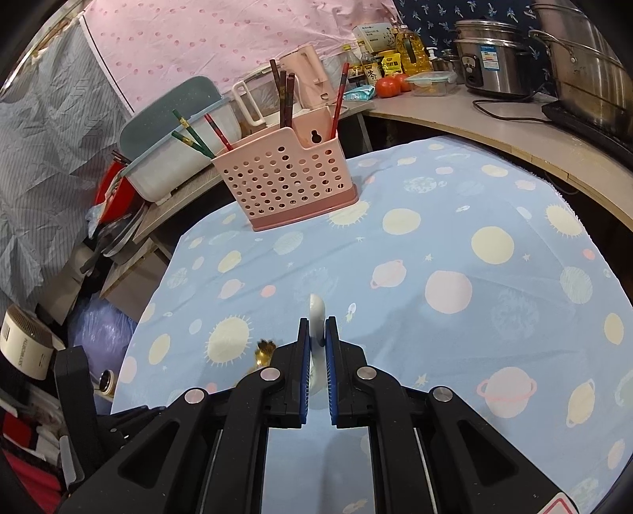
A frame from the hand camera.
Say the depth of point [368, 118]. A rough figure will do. roughly 27 in
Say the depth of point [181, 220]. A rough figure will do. roughly 26 in
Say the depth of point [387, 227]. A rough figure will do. roughly 12 in
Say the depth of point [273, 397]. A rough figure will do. roughly 3 in
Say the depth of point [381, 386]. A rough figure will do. roughly 3 in
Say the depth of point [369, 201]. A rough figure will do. roughly 14 in
